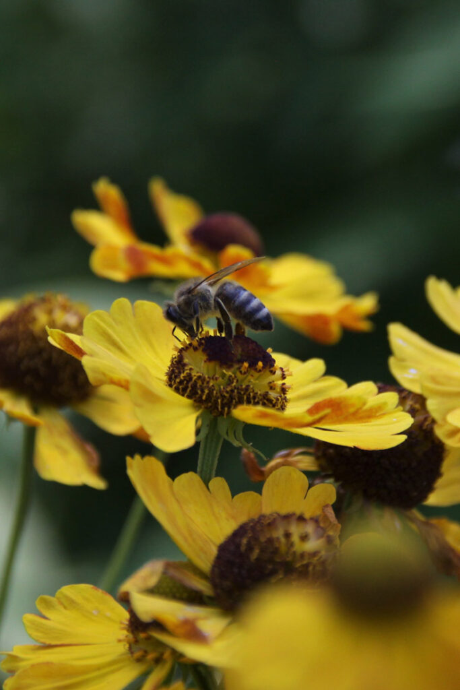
1. How wide do my fingers need to spread to hold the green stem located at <126, 538> (mm)? No need to be exact.
~2 millimetres
2. The yellow flower located at <223, 381> length (mm)? No need to be exact.
~41 millimetres
3. What's the spatial distance between the green stem located at <126, 538> and the yellow flower located at <223, 381> (mm)? No need to be exact.
~39 millimetres
